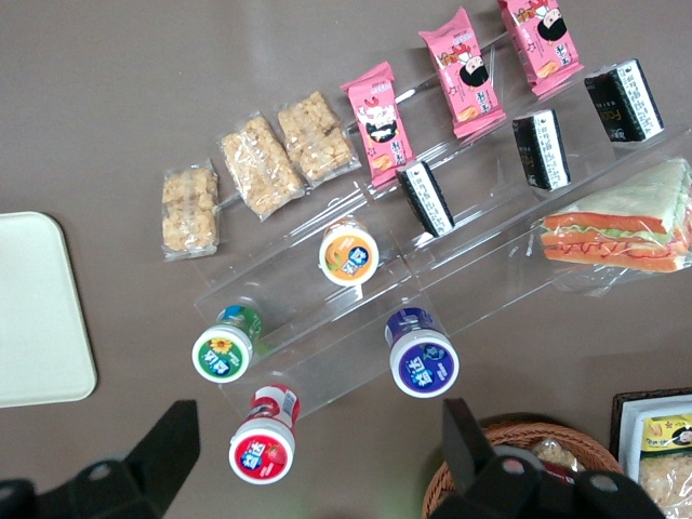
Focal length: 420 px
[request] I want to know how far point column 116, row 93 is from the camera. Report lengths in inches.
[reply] Point column 116, row 93 sits about 20.0 inches away.
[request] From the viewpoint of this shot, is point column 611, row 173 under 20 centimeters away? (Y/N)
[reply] N.
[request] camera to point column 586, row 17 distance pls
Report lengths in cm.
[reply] Around 49.7 centimeters.
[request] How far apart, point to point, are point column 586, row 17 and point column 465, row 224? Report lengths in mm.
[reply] Roughly 284 millimeters.
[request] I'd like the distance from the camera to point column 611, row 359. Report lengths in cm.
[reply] It's 59.2 centimeters away.
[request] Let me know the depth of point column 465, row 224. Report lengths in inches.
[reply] The camera is 21.3 inches from point column 465, row 224.
